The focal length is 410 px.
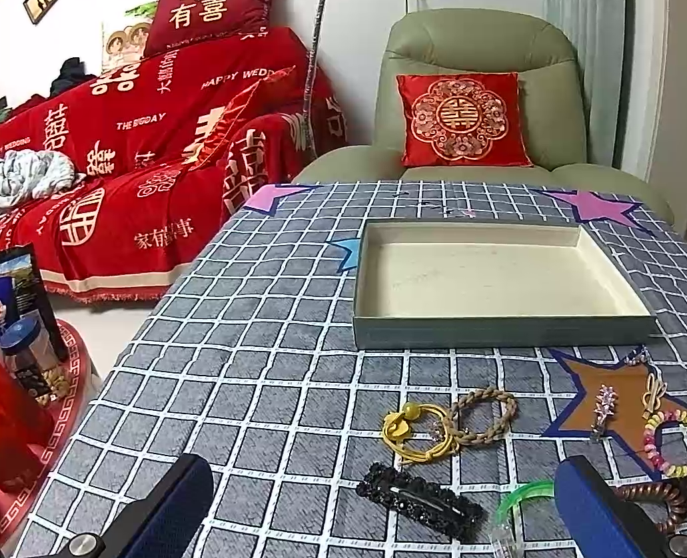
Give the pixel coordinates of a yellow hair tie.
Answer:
(416, 432)

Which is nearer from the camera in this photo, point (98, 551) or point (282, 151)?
point (98, 551)

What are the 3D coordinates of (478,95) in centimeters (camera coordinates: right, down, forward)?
(42.2, -61.7, 120.6)

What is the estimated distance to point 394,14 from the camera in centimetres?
165.0

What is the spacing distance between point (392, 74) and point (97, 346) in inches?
57.71

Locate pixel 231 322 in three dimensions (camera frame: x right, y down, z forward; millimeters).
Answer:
(-115, 42, 411)

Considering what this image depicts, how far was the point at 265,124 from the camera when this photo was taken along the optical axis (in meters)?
1.123

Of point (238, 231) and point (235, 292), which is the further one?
point (238, 231)

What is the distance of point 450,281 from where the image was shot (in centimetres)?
43.1

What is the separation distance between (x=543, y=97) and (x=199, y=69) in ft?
4.675

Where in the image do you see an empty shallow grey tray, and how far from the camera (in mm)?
(502, 337), 332 mm

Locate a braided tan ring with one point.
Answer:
(486, 414)

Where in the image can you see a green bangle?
[538, 541]

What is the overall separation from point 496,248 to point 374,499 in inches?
14.35

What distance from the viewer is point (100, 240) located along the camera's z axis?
133.3 cm

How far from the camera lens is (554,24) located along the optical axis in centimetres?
142.2

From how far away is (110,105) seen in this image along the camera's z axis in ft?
5.612

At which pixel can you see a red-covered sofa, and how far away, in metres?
(125, 164), 1.748 metres

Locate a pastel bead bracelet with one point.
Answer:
(678,444)

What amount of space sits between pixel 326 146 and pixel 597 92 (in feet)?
3.650

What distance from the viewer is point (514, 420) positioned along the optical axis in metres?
0.270

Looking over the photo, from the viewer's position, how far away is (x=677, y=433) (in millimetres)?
227

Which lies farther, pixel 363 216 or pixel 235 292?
pixel 363 216
